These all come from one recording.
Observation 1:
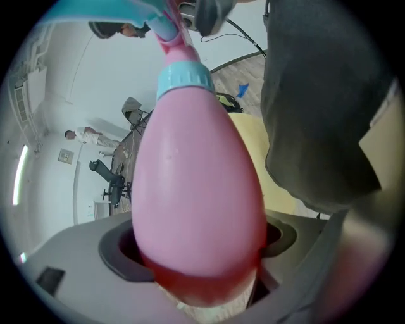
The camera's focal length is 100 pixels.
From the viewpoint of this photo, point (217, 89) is 1.72 m away.
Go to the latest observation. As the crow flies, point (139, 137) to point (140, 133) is 0.14 m.
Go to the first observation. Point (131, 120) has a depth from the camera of 1.90 m.
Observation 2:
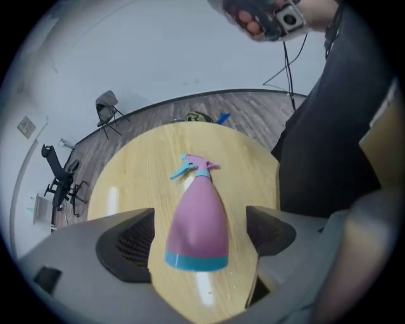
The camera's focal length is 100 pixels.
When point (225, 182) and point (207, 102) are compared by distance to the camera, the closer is point (225, 182).
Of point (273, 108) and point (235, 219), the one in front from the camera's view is point (235, 219).
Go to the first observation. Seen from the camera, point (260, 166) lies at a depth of 0.38 m.
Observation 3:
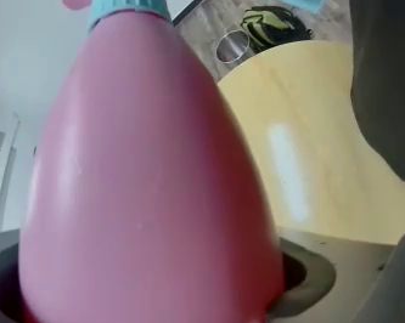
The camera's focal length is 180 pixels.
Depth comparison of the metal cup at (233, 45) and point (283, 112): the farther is the metal cup at (233, 45).
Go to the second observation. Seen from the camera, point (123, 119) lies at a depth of 2.20 m.
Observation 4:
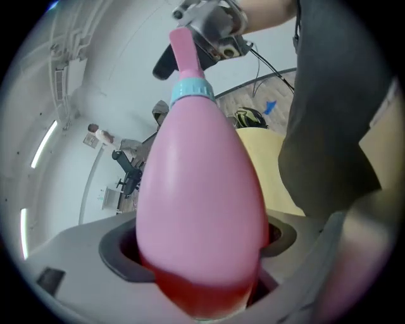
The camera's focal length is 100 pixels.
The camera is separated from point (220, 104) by 2.23 m.
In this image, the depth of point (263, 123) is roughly 1.18 m.
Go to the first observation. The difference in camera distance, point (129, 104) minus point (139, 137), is -1.01 m.
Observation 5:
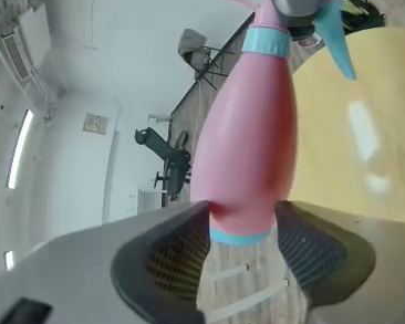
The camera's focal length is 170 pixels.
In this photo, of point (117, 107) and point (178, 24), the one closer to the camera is point (178, 24).
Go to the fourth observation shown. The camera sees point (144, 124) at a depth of 3.23 m.
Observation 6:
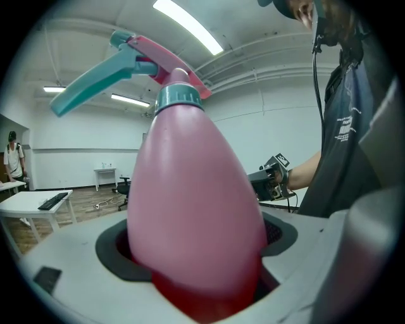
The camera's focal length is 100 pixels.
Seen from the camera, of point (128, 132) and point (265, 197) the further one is point (128, 132).
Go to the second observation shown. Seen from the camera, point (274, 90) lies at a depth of 2.04 m.
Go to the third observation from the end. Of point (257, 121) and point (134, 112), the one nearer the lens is point (257, 121).
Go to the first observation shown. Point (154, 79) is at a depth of 1.76 m.
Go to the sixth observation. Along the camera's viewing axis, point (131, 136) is 3.97 m out.
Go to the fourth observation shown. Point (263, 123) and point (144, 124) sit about 3.84 m from each other.
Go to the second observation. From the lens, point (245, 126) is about 1.53 m away.
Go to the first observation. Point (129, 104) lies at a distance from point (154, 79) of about 0.84 m.
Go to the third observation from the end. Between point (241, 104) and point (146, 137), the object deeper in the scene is point (146, 137).
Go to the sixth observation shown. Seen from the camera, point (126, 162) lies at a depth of 3.84 m.
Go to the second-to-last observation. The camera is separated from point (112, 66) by 3.31 m.
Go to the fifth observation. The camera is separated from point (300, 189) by 0.46 m.
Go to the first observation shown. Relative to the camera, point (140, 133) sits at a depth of 2.70 m.
